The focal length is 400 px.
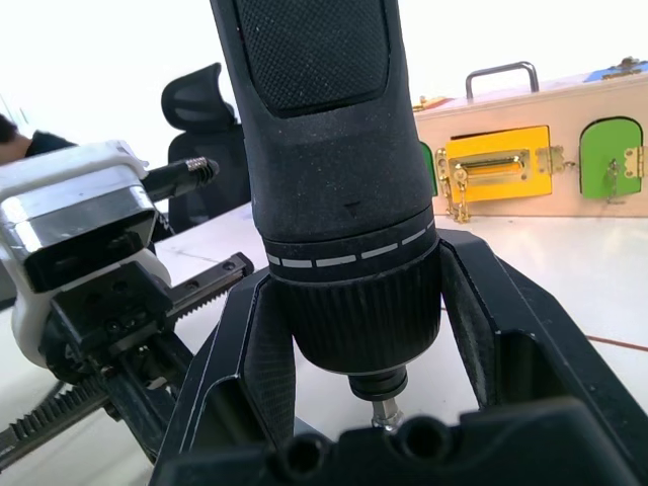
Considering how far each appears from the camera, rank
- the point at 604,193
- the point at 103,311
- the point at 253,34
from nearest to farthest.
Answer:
the point at 253,34
the point at 103,311
the point at 604,193

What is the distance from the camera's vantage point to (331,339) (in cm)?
8.2

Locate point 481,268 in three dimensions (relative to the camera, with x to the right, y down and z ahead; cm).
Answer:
(2.8, 0.5, 7.2)

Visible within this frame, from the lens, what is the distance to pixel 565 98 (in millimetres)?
315

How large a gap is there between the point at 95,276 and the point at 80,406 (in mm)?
42

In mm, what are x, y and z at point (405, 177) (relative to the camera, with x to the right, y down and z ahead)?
(14, -12, 73)

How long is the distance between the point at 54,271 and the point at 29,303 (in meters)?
0.018

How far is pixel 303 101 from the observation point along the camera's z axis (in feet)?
0.221

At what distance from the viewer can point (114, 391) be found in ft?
0.419

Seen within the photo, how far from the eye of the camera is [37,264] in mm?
106

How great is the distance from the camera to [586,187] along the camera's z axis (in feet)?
1.086

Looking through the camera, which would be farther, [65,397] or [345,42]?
[65,397]

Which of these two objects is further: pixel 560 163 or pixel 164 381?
pixel 560 163

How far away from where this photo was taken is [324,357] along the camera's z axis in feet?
0.280

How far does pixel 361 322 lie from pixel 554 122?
32.4 centimetres

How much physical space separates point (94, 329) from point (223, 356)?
80 mm

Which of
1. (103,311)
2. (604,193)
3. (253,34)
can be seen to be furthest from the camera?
(604,193)

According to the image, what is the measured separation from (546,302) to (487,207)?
335 mm

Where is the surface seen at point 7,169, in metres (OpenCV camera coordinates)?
(-0.082, -0.019, 0.101)

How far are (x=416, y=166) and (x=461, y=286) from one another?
0.024 meters

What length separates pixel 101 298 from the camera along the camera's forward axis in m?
0.129

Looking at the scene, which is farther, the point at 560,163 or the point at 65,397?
the point at 560,163

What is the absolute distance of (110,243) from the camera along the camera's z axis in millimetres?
120
